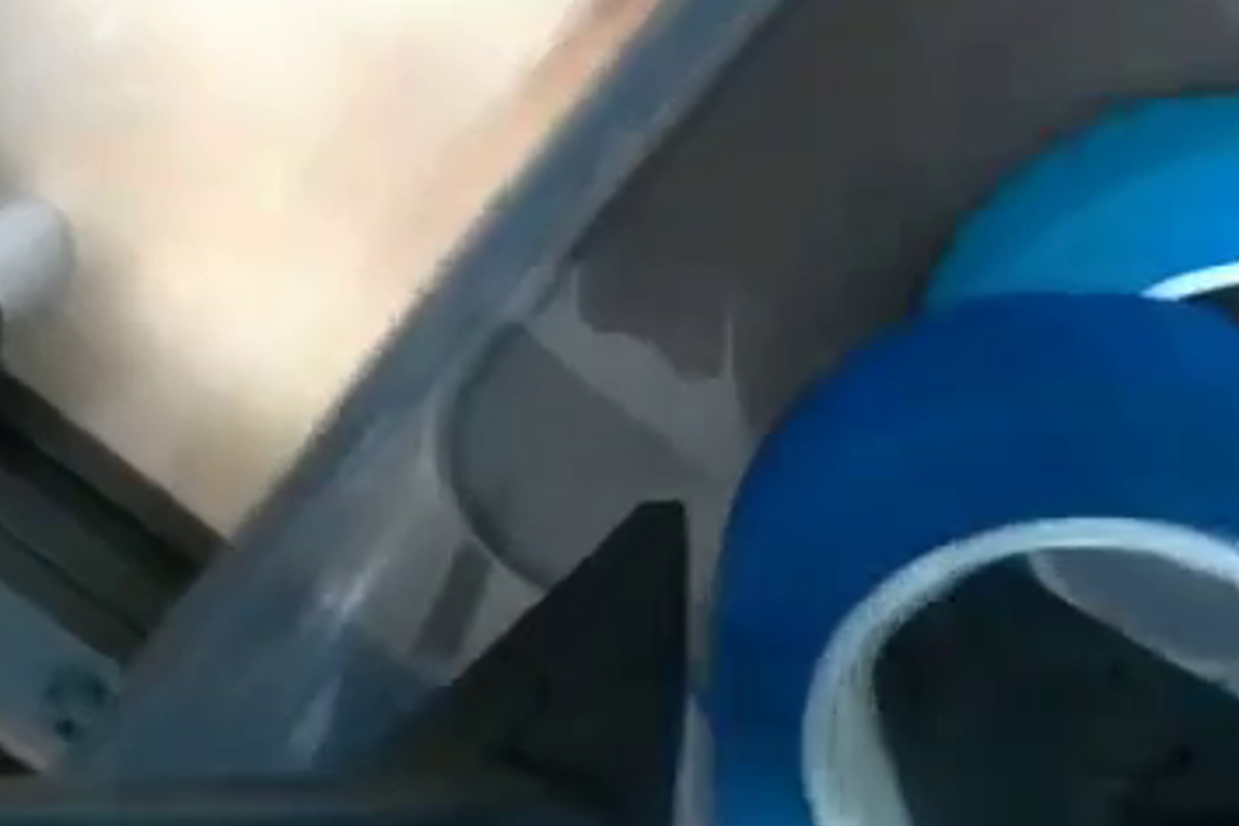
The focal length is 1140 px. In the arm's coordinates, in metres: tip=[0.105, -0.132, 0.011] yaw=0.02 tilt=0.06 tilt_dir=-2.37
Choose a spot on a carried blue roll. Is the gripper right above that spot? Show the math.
Carried blue roll: pixel (1216, 194)
Where the gripper would land: (787, 545)
Offset right in the image ≈ 0.037 m
Offset up in the image ≈ 0.034 m
Image right, in the arm's axes = (cos(yaw), sin(yaw)) = (cos(0.02), sin(0.02)) = (1.000, 0.020)
Image up, in the arm's axes = (-sin(yaw), cos(yaw)) = (-0.020, 1.000)
Move = offset right × image right + offset up × image up = 0.037 × (1.000, 0.020) + 0.034 × (-0.020, 1.000) = (0.036, 0.035) m
Target = tip + move = (0.105, -0.132) + (0.036, 0.035) = (0.141, -0.097) m
Distance to move = √(0.036² + 0.035²) = 0.050 m
Lined up (within 0.02 m)? 0.050 ≥ 0.02, so no
